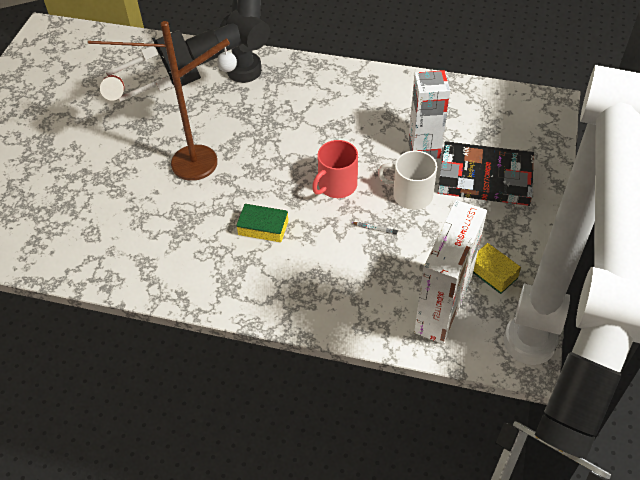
Operator: I'm checking: the point at column 276, row 462 further than 5 meters from the camera? Reply YES or NO.
Robot: NO
Operator: So how far away from us is the sponge seen at column 262, row 222 in this picture?
Robot: 1.62 meters
Operator: Estimate depth: the bottle seen at column 112, row 87.
Robot: 1.63 meters
Operator: Judge whether the mug seen at column 337, row 178 lies more than 4 meters away from the camera. Reply YES or NO.
Robot: NO
Operator: From where the camera is, is the point at column 515, row 175 the more distant one compared to the point at column 140, row 435? Reply YES or NO.
Robot: NO
Operator: Using depth, how far is the bottle seen at column 112, row 87 from the mug seen at column 337, row 178?
Robot: 0.50 meters
